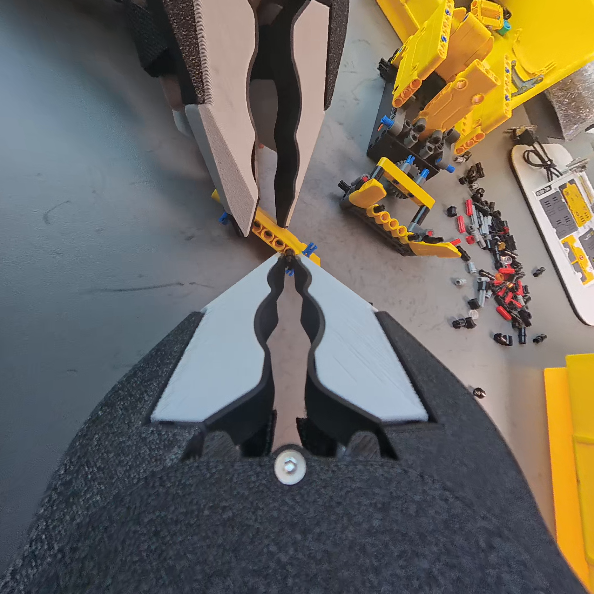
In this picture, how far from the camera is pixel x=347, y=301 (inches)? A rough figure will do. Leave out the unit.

4

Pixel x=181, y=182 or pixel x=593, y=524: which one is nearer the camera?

pixel x=181, y=182

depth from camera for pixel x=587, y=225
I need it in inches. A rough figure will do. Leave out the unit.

14

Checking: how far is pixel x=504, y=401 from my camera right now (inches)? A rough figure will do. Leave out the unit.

9

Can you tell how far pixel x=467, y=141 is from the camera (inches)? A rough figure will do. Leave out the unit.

8

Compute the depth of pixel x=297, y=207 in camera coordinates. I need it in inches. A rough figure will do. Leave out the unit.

7

